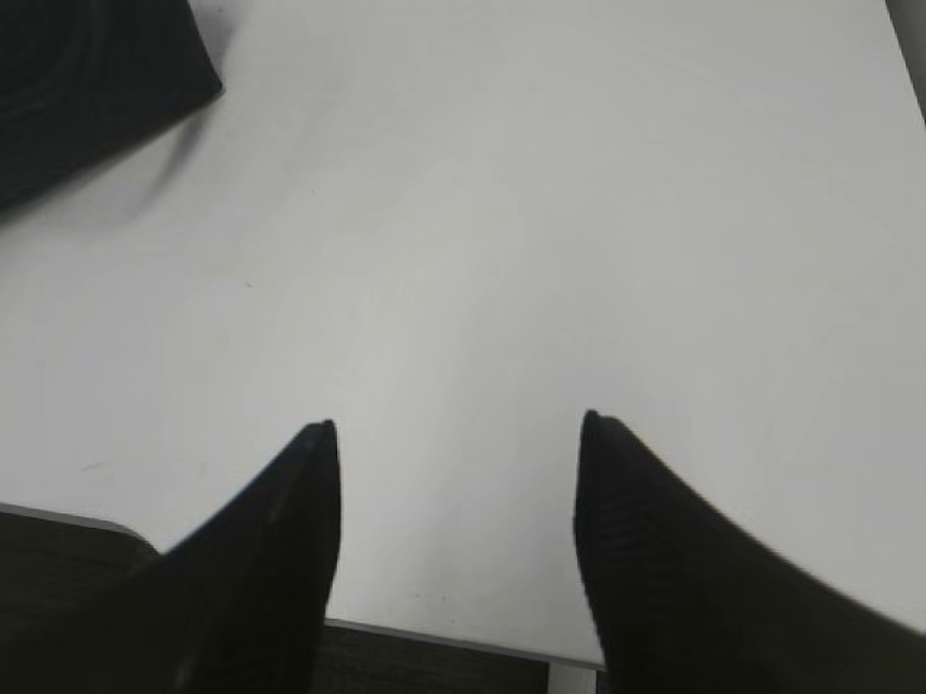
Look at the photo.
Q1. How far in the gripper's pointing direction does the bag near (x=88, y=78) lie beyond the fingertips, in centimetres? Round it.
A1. approx. 33cm

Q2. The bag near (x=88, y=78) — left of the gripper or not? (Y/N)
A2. Y

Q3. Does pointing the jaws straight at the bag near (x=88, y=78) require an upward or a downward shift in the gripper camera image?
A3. up

